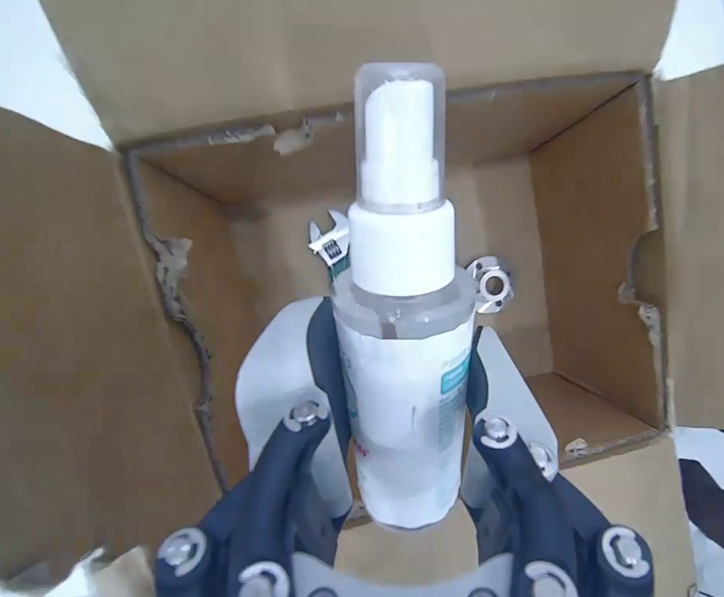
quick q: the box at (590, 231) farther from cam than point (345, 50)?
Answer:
yes
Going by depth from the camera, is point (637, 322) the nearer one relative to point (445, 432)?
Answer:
no
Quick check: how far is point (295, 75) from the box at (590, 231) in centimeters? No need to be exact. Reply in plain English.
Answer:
Roughly 24 centimetres in a straight line.
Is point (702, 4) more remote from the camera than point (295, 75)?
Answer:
yes
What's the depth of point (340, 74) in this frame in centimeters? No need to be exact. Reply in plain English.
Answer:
Estimated at 20 centimetres.
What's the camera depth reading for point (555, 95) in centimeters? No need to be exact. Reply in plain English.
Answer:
23 centimetres from the camera.
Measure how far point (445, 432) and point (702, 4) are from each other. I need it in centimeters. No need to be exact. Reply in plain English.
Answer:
Roughly 56 centimetres.
